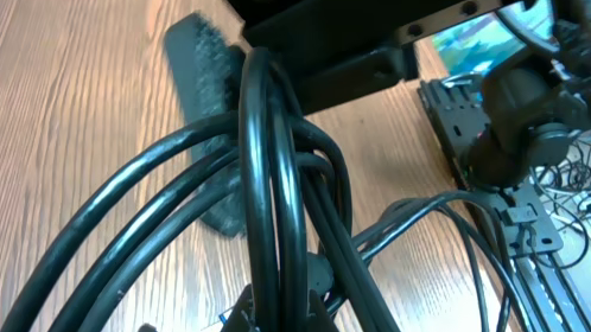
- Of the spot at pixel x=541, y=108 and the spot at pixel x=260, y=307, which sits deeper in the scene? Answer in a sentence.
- Of the spot at pixel x=541, y=108 and the spot at pixel x=260, y=307, the camera is farther from the spot at pixel x=541, y=108.
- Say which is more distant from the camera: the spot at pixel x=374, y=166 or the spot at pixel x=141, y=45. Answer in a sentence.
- As for the spot at pixel x=374, y=166 and the spot at pixel x=141, y=45, the farther away is the spot at pixel x=141, y=45.
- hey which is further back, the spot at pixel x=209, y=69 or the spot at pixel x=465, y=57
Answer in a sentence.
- Between the spot at pixel x=209, y=69 and the spot at pixel x=465, y=57, the greater distance from the camera belongs to the spot at pixel x=465, y=57.
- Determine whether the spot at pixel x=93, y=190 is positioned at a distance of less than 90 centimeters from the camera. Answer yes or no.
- Yes.
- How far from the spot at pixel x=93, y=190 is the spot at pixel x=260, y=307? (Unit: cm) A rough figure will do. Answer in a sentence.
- The spot at pixel x=260, y=307 and the spot at pixel x=93, y=190 sit about 41 centimeters from each other.
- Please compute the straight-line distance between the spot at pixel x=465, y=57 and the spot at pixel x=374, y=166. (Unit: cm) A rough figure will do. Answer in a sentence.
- The straight-line distance between the spot at pixel x=465, y=57 and the spot at pixel x=374, y=166 is 83 centimeters.
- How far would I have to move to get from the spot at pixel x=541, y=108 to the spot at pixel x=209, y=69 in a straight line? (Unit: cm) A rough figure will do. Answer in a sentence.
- The Euclidean distance from the spot at pixel x=541, y=108 to the spot at pixel x=209, y=69 measures 29 centimeters.
